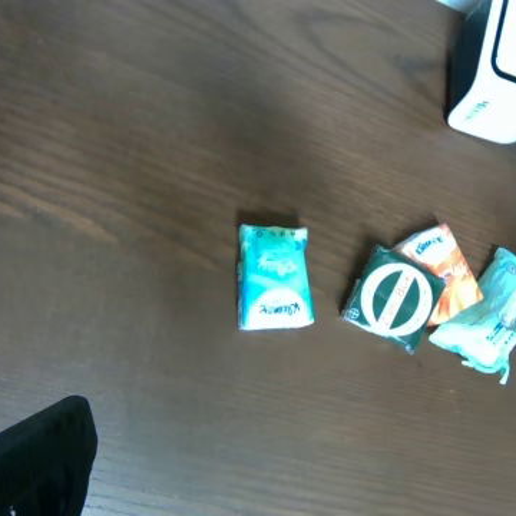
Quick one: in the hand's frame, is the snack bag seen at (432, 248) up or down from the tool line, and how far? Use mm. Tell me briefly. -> Move 92 mm down.
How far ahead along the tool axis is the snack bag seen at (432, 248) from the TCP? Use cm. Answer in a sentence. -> The forward offset of the snack bag seen at (432, 248) from the gripper's fingertips along the approach axis is 28.3 cm.
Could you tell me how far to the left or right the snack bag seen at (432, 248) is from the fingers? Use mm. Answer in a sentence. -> Centering the tool tip on the snack bag seen at (432, 248) calls for a sideways translation of 96 mm right.
